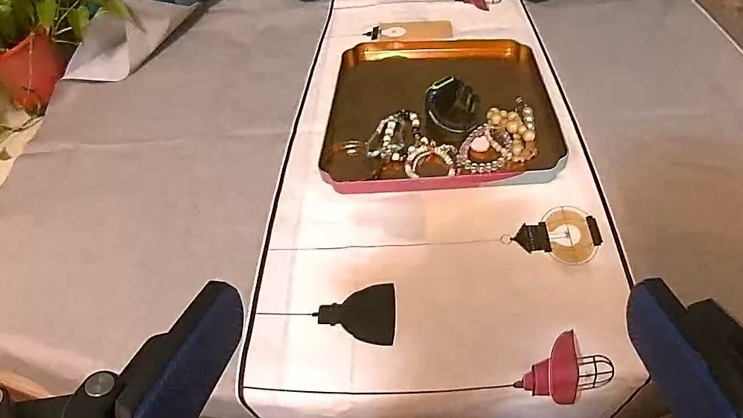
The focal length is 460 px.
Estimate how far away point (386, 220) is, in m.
0.419
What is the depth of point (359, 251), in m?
0.395
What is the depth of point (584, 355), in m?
0.313
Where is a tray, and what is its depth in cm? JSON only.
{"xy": [381, 77], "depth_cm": 59.0}
